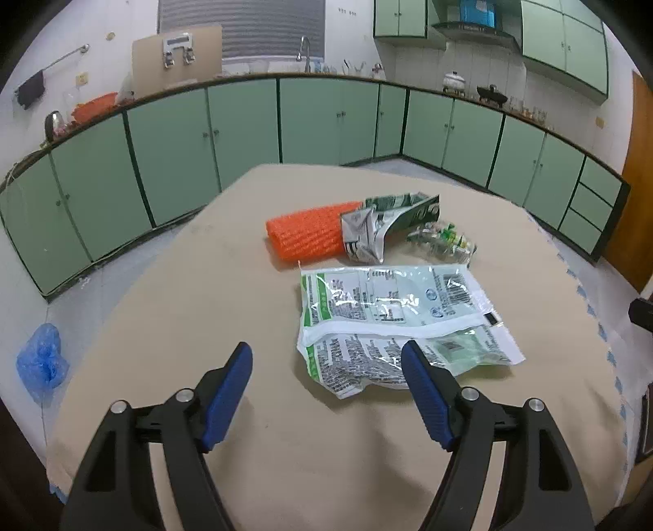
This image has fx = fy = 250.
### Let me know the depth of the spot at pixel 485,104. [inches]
52

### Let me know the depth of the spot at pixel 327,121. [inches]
59

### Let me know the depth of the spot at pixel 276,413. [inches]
5

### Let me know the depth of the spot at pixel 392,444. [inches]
5

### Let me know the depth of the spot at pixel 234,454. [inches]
4

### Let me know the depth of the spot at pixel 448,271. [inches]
9

